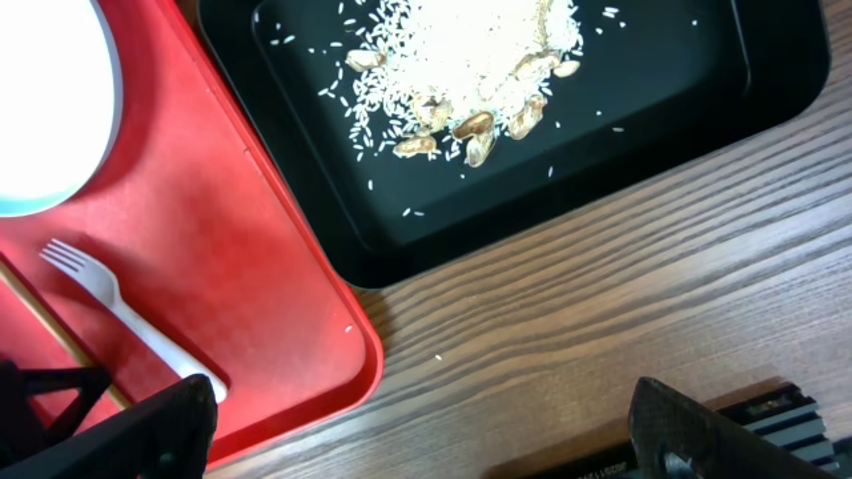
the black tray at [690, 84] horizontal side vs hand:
Right.
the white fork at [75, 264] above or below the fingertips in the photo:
Above.
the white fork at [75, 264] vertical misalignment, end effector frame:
Down: 6.9 cm.
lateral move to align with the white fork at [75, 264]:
Left: 24.4 cm.
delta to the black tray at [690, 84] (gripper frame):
Right: 15.2 cm, up: 5.0 cm and forward: 18.9 cm.
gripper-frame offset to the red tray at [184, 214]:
Left: 16.1 cm, down: 3.4 cm and forward: 19.6 cm.
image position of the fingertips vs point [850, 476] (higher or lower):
Higher.
